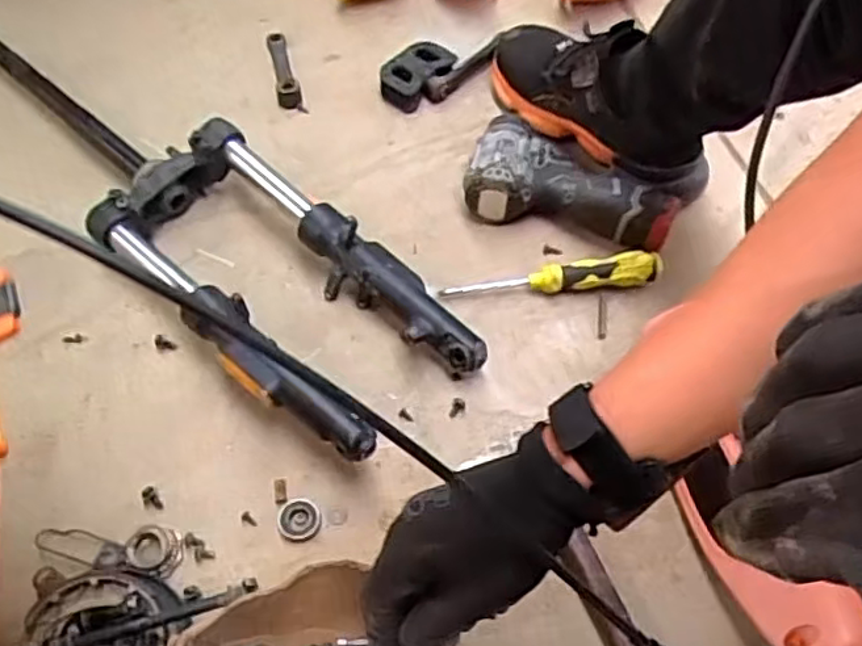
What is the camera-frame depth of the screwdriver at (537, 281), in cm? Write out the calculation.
Edge pixels: (439, 289), (662, 265)
Real size across the view ≈ 21.0 cm
Apparent size = √((662 - 439)² + (289 - 265)²) = 224 px
Focal length ≈ 760 px
Distance = focal length × real size / apparent size = 760 × 21.0 / 224 = 71.2 cm
